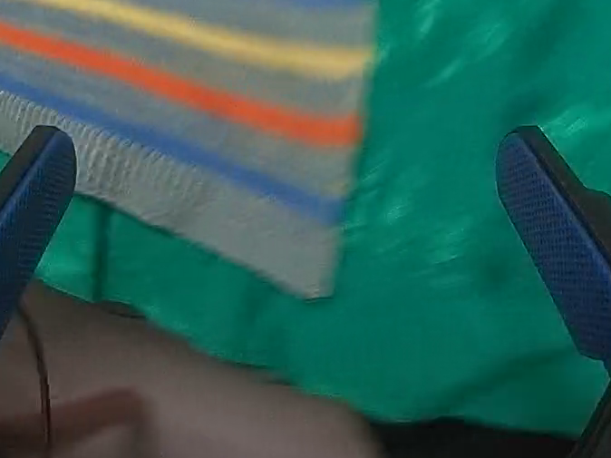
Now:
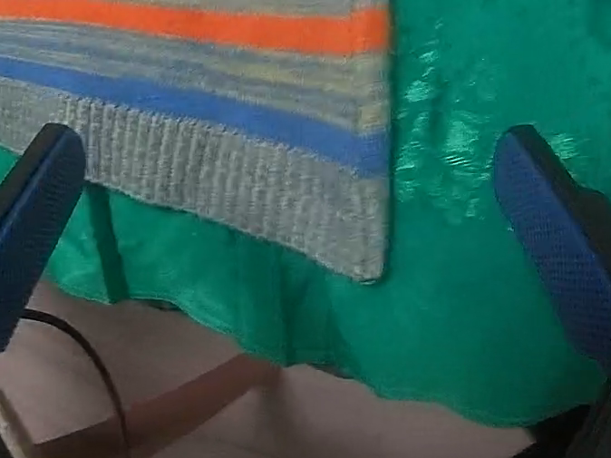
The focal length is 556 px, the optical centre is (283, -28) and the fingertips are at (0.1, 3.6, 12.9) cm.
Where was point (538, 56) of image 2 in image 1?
[457, 167]
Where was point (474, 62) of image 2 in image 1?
[414, 163]
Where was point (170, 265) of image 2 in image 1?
[149, 275]
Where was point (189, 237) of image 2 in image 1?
[171, 254]
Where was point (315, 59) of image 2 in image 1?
[303, 143]
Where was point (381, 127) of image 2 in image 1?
[343, 196]
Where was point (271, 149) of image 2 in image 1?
[258, 199]
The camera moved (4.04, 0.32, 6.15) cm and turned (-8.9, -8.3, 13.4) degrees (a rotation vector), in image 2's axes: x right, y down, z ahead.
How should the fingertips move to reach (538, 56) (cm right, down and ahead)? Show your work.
Same point in image 1: (457, 167)
Lens distortion: too large to triangulate
Depth by eye ~ 12.4 cm
Right of the camera ~ 6.2 cm
Down from the camera ~ 2.0 cm
Offset = (right, down, depth) - fingertips = (6.2, 2.0, 12.4) - (0.1, 3.6, 12.9) = (6.1, -1.6, -0.5) cm
If I closed now, would that point be between the fingertips? no
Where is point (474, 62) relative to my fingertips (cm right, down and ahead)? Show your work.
Same point in image 1: (414, 163)
Lens distortion: too large to triangulate
Depth by eye ~ 13.2 cm
Right of the camera ~ 4.8 cm
Down from the camera ~ 2.2 cm
Offset = (right, down, depth) - fingertips = (4.8, 2.2, 13.2) - (0.1, 3.6, 12.9) = (4.7, -1.4, 0.3) cm
If I closed now, would that point be between the fingertips? maybe
